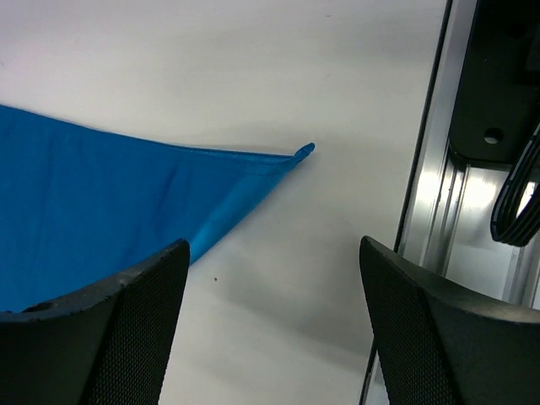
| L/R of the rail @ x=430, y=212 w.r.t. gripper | right |
